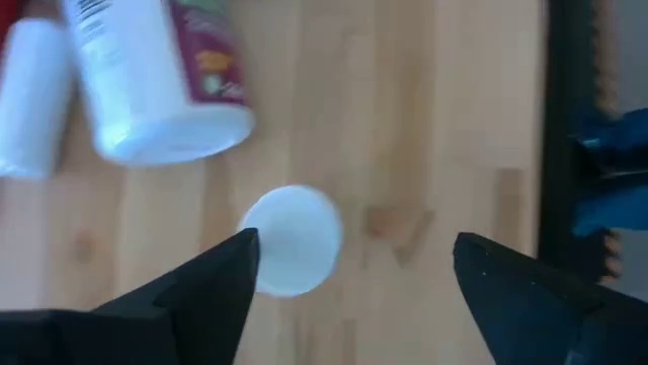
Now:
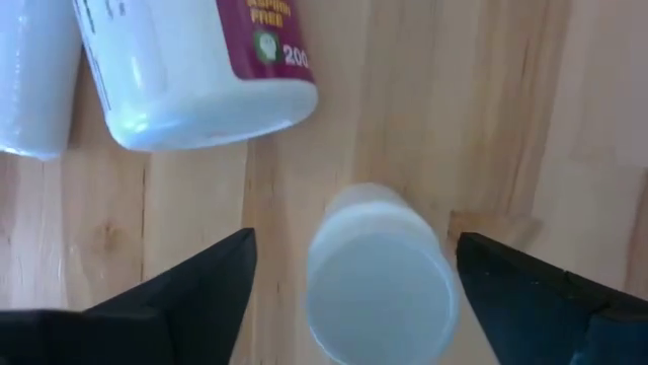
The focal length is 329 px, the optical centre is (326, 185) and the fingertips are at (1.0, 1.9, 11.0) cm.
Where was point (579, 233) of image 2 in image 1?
[462, 220]
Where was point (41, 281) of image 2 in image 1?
[19, 288]
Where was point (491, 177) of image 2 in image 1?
[393, 179]
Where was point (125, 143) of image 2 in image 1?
[110, 152]
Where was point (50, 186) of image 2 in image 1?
[35, 204]
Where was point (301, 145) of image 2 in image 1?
[247, 162]
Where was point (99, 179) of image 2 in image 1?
[80, 197]
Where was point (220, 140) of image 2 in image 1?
[181, 156]
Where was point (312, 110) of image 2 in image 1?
[251, 130]
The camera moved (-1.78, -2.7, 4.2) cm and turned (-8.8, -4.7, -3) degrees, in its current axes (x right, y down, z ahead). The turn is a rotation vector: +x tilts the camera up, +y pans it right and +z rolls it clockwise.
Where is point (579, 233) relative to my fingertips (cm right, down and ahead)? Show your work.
In image 1: (462, 220)
Lens distortion: small
Without the rotation = (462, 220) rotated by (8.8, 4.7, 3) degrees = (493, 178)
Disparity in x = 493 - 579 = -86 px
Pixels from centre = 493 - 326 = 167 px
Depth = (focal length * move right - pixels from centre * move ahead) / disparity = (329 * (-1.78) - 167 * 4.2) / (-86) = (-585.62 - 701.4) / (-86) = -1287.02 / (-86) = 15.0 cm
Right of the camera: about 11.7 cm
Down from the camera: about 2.2 cm
Offset = (right, down, depth) - fingertips = (11.7, 2.2, 15.0) - (1.0, 1.9, 11.0) = (10.7, 0.3, 4.0) cm
Between the fingers? no
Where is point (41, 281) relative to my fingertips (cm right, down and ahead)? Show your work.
In image 1: (19, 288)
Lens distortion: small
Without the rotation = (19, 288) rotated by (8.8, 4.7, 3) degrees = (71, 216)
Disparity in y = 216 - 281 = -65 px
Pixels from centre = 216 - 185 = 31 px
Depth = (focal length * move down - pixels from centre * move ahead) / disparity = (329 * (-2.7) - 31 * 4.2) / (-65) = (-888.3 - 130.2) / (-65) = -1018.5 / (-65) = 15.7 cm
Right of the camera: about -13.8 cm
Down from the camera: about 4.6 cm
Offset = (right, down, depth) - fingertips = (-13.8, 4.6, 15.7) - (1.0, 1.9, 11.0) = (-14.8, 2.7, 4.7) cm
Between the fingers? no
